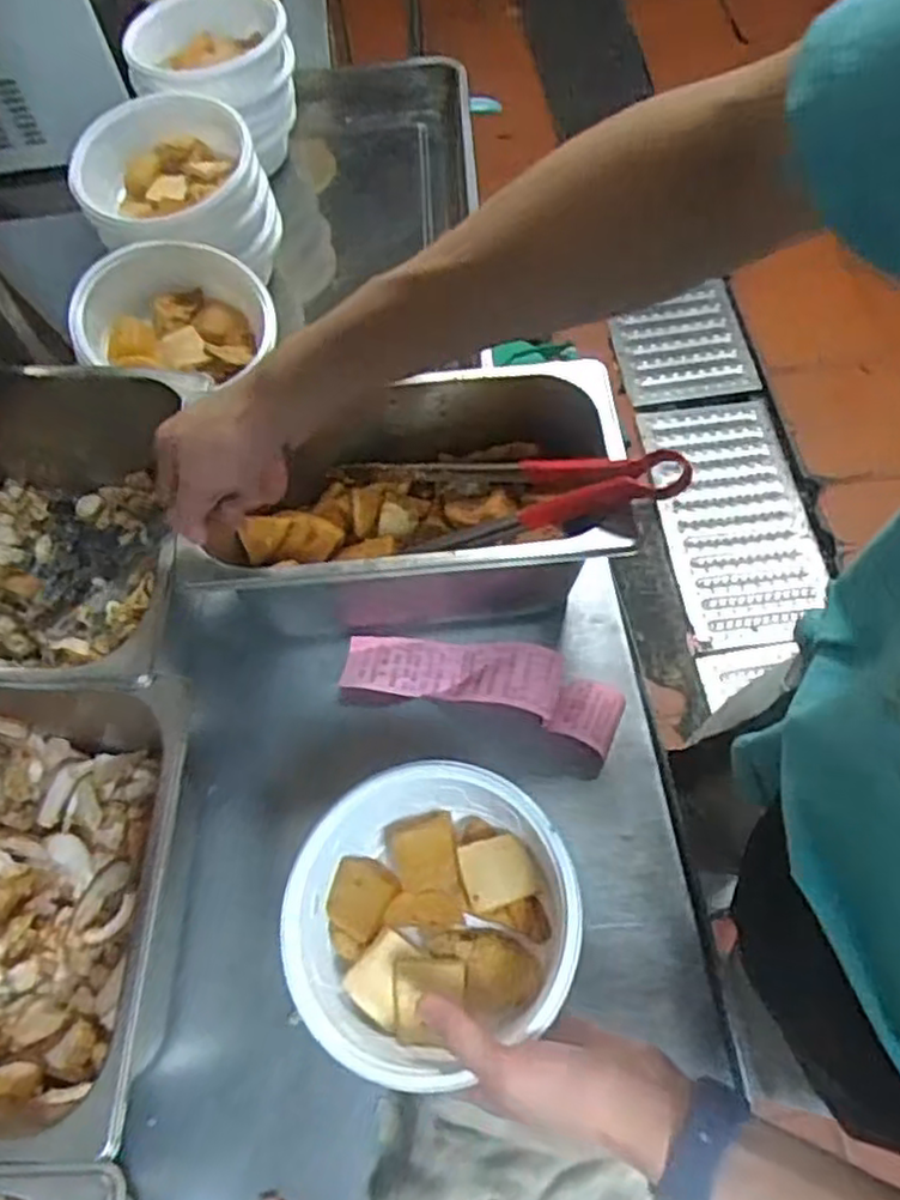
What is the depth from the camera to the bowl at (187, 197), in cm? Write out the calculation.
Edges: (69, 188), (271, 188)
Real span parallel to the image plane ≈ 19.3 cm
Span in pixels = 271 − 69 = 202 px
Focal length ≈ 830 px
Depth = focal length × real span / span in pixels = 830 × 19.3 / 202 = 79.3 cm
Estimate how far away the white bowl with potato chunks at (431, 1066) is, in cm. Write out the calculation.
Edges: (429, 761), (429, 1093)
Real span parallel to the image plane ≈ 19.6 cm
Span in pixels = 1093 − 761 = 332 px
Depth = focal length × real span / span in pixels = 830 × 19.6 / 332 = 49.0 cm
